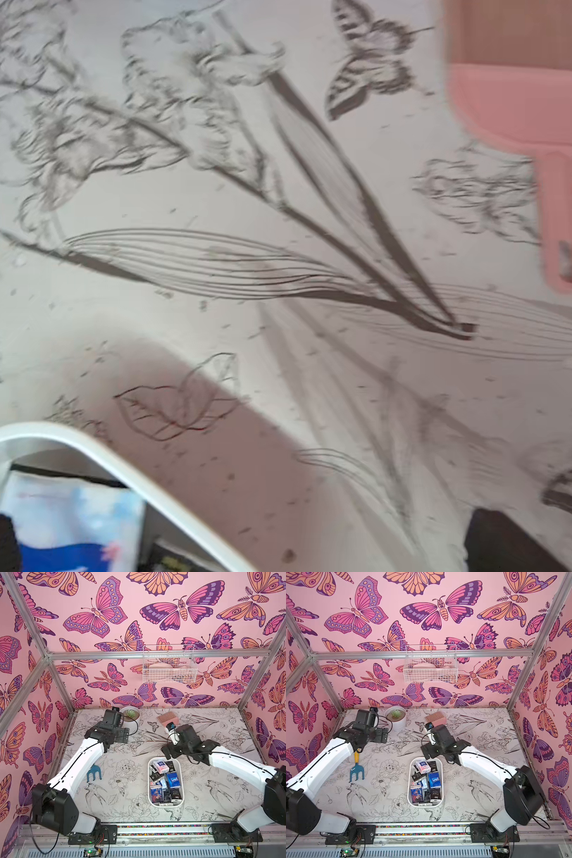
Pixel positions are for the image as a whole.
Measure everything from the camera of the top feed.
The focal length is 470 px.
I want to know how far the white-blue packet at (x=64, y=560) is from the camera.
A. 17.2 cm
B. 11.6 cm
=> A
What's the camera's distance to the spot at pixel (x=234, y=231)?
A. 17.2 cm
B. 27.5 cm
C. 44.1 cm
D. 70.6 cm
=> B
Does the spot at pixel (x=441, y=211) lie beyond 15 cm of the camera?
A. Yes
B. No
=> A
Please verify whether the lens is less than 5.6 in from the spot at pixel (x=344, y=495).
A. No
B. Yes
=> A
